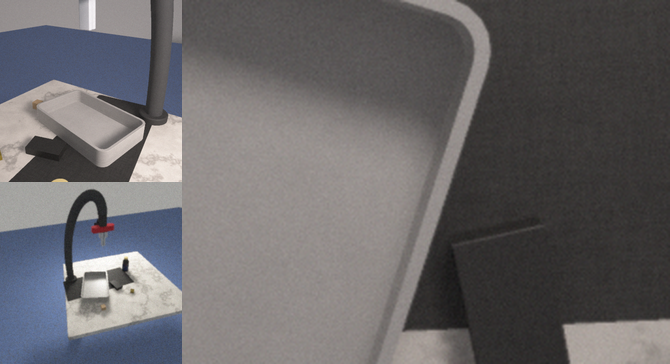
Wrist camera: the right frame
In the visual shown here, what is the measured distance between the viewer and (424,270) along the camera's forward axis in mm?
408

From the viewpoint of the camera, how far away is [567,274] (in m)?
0.413

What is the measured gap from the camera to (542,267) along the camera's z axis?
0.389 metres

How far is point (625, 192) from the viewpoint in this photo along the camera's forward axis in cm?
40.7

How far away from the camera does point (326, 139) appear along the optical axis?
39.0 cm

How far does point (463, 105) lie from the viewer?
347mm

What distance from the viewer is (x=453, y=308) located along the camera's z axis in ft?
1.352
